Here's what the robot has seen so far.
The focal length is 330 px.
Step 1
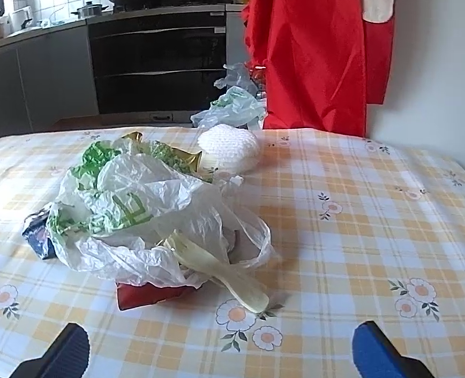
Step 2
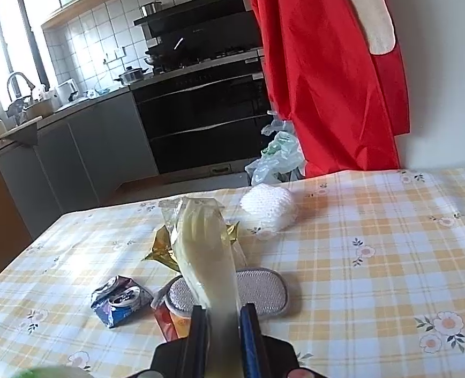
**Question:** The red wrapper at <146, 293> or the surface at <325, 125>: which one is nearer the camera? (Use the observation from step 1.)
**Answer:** the red wrapper at <146, 293>

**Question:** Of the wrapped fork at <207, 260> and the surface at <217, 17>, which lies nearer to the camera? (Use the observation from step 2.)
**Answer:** the wrapped fork at <207, 260>

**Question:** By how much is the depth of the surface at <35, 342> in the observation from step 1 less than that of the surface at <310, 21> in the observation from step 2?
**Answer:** 328 mm

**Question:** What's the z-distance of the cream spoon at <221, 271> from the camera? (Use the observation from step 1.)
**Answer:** 307 mm

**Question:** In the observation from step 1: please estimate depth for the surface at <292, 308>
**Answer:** 306 mm

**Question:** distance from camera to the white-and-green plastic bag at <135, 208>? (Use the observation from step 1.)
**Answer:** 301 mm

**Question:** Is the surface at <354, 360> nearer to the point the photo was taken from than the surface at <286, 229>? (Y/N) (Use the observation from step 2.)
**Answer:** Y

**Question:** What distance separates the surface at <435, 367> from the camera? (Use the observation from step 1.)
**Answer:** 234 mm

